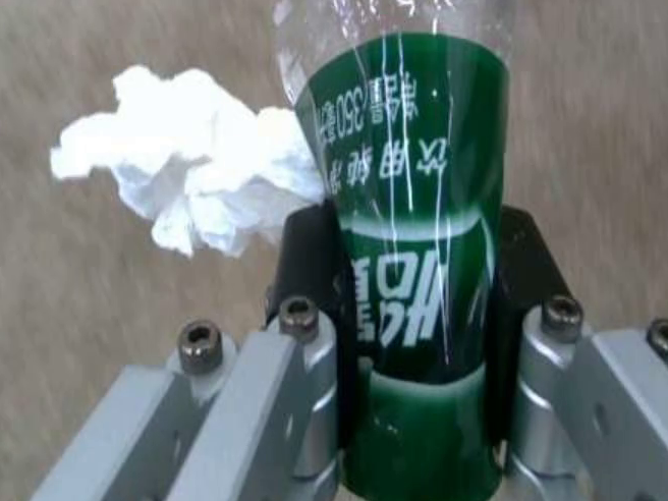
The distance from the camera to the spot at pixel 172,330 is 15 inches.
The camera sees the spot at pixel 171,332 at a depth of 15 inches.
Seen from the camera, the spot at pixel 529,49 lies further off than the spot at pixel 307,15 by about 14 inches.
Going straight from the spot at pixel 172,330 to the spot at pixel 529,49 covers 15 inches.
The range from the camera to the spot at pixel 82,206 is 16 inches.
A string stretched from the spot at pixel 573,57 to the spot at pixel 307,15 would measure 17 inches.
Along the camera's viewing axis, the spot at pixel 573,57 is 18 inches out.
